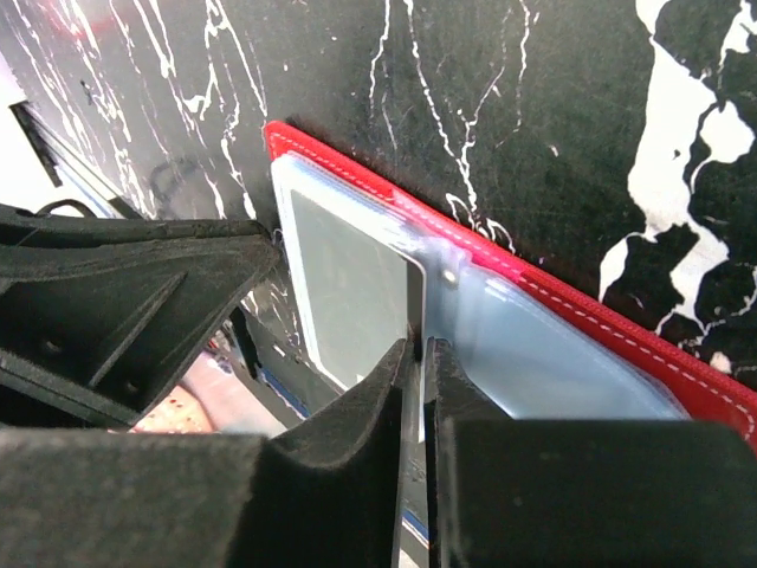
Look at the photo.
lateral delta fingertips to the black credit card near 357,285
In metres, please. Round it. left 0.02m
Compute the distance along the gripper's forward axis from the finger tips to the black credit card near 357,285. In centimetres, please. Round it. 2cm
